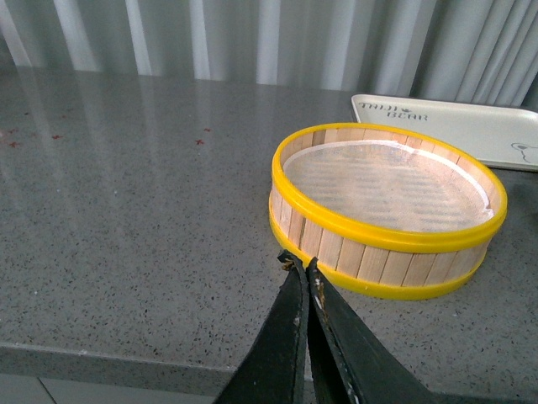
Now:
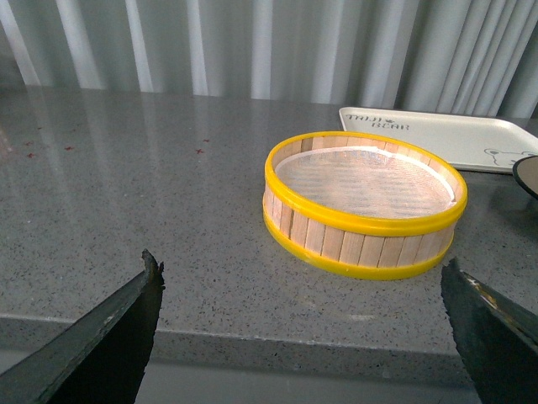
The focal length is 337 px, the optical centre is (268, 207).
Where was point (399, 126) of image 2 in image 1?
[417, 116]
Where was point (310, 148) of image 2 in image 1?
[322, 141]
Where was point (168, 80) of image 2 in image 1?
[168, 62]
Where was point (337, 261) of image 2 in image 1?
[355, 277]
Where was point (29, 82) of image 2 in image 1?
[19, 62]
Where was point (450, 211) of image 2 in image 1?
[488, 224]
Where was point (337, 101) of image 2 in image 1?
[349, 88]
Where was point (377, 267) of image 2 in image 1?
[401, 285]
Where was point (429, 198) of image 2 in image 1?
[458, 201]
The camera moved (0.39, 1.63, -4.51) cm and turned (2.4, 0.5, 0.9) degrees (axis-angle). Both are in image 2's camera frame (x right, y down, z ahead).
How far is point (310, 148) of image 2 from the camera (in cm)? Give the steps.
Same point in image 1: (322, 141)
Lens distortion: small
Without the rotation = (322, 141) rotated by (-2.4, -0.5, -0.9) degrees = (318, 155)
Disparity in x = 318 - 310 = 8 px, too small to triangulate
Depth by eye ~ 45.7 cm
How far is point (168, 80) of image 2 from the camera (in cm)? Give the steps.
Same point in image 1: (168, 62)
Lens distortion: small
Without the rotation = (168, 62) rotated by (-2.4, -0.5, -0.9) degrees = (164, 80)
Disparity in x = 164 - 168 = -4 px, too small to triangulate
Depth by eye ~ 83.4 cm
